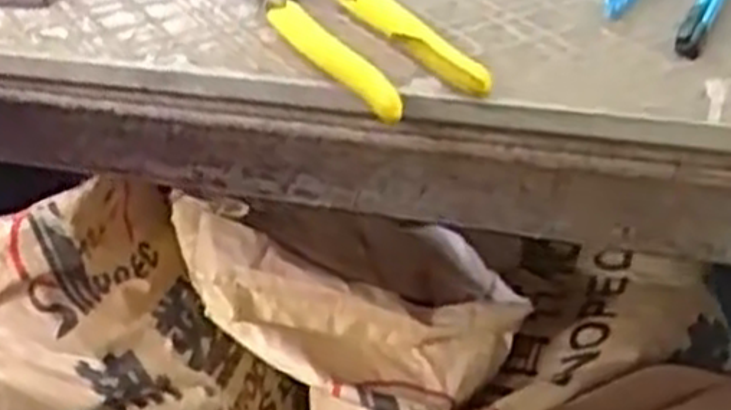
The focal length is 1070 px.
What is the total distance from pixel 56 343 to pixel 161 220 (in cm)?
11.4

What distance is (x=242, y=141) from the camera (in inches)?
16.78

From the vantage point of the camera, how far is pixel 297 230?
2.571 feet

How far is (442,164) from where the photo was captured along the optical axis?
407mm

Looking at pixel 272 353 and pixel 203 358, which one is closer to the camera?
pixel 272 353

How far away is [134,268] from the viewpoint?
77.1cm

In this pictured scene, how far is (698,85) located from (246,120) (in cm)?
16.9

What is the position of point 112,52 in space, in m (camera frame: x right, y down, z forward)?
(-0.100, -0.060, 0.420)

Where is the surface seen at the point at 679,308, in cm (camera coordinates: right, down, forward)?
(20.9, 6.9, 72.9)

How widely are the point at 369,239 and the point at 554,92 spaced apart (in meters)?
0.411

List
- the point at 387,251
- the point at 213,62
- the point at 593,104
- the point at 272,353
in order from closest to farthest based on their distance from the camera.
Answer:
the point at 593,104
the point at 213,62
the point at 272,353
the point at 387,251

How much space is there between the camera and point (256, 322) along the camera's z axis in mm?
676

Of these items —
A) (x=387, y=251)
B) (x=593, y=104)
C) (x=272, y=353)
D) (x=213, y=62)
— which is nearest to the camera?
(x=593, y=104)

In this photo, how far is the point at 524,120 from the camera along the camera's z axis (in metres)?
0.382

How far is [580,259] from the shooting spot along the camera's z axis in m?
0.798

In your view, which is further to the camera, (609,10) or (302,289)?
(302,289)

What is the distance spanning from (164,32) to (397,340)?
318 mm

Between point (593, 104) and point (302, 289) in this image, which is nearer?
point (593, 104)

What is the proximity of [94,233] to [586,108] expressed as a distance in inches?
17.90

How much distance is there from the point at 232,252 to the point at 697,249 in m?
0.353

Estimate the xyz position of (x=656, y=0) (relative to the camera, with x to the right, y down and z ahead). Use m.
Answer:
(0.122, -0.086, 0.456)

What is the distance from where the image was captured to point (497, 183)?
409mm

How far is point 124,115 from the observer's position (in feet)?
1.427
